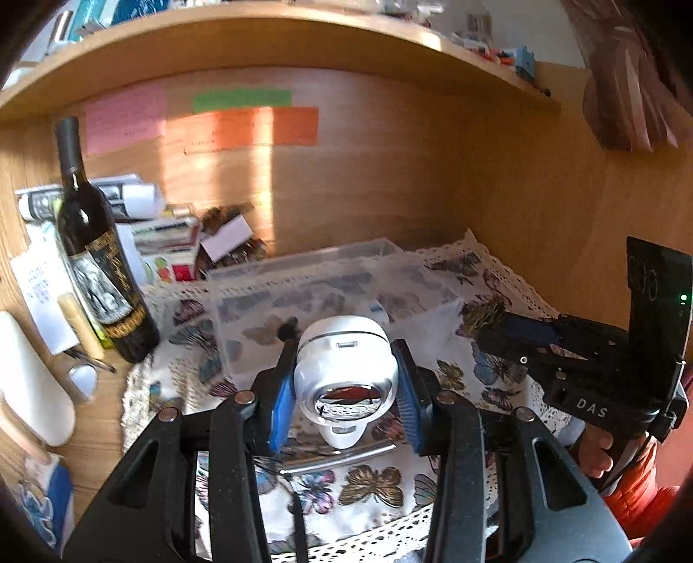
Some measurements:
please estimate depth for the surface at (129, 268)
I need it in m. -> Close to 0.232 m.
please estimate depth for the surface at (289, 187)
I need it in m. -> Close to 0.409 m.
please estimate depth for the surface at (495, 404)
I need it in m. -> Close to 0.243 m.
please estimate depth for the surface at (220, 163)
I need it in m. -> Close to 0.341 m.
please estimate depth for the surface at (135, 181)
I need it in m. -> Close to 0.207 m.
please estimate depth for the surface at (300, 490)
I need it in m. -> Close to 0.166 m.
